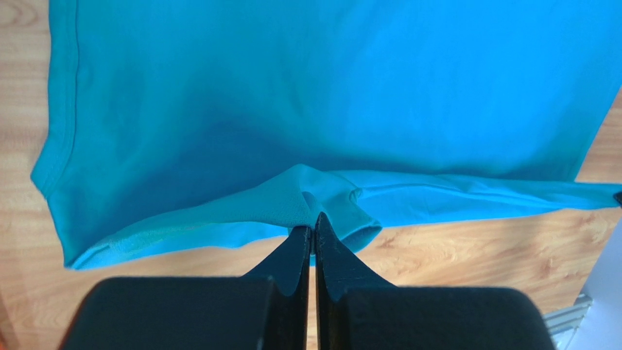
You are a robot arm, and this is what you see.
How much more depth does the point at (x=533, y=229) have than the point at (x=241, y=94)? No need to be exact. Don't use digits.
twenty-three centimetres
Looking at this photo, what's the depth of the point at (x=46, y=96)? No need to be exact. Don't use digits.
eighteen centimetres
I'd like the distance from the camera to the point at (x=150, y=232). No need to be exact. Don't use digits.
twenty-two centimetres
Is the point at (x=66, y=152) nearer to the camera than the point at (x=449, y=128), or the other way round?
the point at (x=66, y=152)
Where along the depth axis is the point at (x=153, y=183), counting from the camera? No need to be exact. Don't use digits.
twenty-three centimetres
